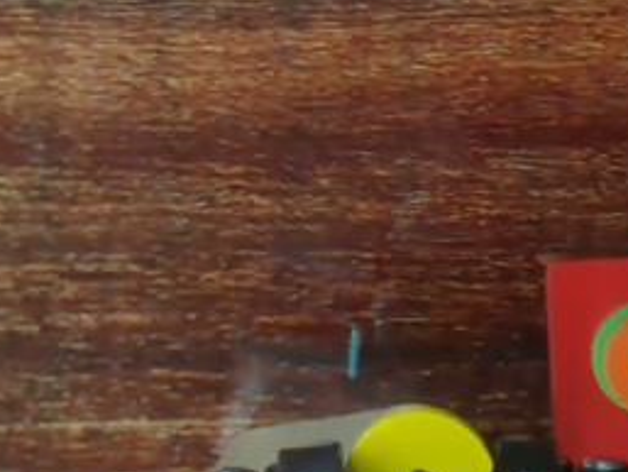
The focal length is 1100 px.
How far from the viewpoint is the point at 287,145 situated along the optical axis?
0.362 m

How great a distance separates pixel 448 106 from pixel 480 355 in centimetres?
8.2

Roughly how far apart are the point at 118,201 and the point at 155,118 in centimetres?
3.0

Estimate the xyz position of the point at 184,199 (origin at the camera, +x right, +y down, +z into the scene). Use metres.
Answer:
(-0.042, -0.012, 0.368)

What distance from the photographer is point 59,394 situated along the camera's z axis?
1.245 feet

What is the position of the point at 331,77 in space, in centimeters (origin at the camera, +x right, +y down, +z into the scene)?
(0.5, -5.2, 35.9)

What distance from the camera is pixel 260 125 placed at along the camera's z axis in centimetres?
36.3

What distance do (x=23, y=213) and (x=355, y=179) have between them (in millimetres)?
110

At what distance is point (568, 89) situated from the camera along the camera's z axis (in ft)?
1.144

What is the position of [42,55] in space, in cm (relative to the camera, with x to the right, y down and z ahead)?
(-8.8, -6.0, 37.1)

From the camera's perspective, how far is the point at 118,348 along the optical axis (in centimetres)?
37.6

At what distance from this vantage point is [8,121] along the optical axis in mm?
374

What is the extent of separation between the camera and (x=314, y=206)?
36.3 cm

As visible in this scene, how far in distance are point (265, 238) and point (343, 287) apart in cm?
3.0

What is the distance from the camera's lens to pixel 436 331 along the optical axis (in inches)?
14.22

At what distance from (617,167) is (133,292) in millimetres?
163

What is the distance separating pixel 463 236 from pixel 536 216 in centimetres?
2.5

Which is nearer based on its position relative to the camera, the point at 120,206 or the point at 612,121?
the point at 612,121

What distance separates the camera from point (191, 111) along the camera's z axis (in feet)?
1.200
